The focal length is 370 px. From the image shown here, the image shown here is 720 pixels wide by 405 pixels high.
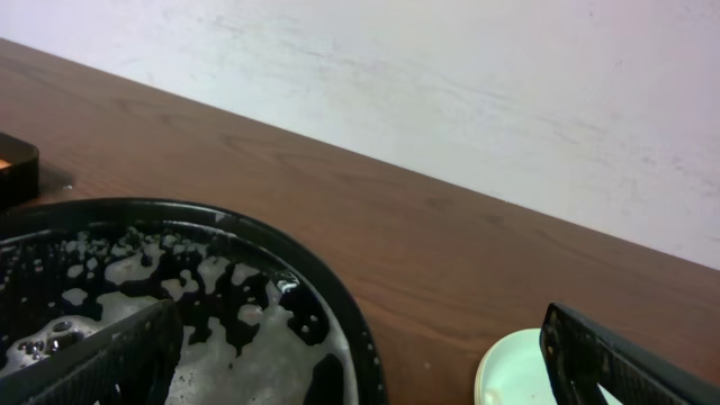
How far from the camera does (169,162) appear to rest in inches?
18.28

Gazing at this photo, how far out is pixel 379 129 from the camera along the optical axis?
23.72 inches

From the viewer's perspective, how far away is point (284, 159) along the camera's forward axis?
54.6 cm

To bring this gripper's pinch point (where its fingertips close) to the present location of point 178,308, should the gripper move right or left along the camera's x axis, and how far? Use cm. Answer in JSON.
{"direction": "left", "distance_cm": 13.7}

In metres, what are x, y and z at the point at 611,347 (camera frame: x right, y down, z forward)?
(0.049, 0.028, 0.069)

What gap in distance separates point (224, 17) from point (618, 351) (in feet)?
2.182

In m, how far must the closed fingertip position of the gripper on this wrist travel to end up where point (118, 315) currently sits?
0.247

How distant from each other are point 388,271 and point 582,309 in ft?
0.739

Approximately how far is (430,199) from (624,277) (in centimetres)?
28.0

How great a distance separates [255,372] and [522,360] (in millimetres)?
219

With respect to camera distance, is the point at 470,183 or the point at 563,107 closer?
the point at 563,107

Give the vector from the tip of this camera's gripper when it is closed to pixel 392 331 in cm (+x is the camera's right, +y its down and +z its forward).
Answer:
(3.1, 7.8, 22.1)

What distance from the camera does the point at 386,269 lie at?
385mm

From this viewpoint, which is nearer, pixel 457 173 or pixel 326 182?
pixel 326 182

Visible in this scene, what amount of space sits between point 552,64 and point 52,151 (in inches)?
25.56

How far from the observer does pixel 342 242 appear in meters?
0.409

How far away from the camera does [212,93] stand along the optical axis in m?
0.649

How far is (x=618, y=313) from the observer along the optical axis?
41.5 cm

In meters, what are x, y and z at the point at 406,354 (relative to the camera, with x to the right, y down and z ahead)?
(0.041, 0.126, 0.298)

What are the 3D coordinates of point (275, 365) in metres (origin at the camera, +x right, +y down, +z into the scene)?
(-0.058, 0.116, 0.258)

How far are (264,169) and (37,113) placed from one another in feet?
1.035

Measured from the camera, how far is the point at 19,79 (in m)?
0.565

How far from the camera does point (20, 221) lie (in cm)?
30.6

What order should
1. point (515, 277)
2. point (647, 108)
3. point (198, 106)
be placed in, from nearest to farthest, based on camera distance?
point (515, 277) → point (647, 108) → point (198, 106)

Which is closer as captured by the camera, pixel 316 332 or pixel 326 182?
pixel 316 332

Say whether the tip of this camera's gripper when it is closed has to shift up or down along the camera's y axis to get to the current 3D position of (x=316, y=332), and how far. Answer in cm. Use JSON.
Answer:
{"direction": "down", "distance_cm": 7.0}

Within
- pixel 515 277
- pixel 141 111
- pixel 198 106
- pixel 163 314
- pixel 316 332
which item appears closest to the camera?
pixel 163 314
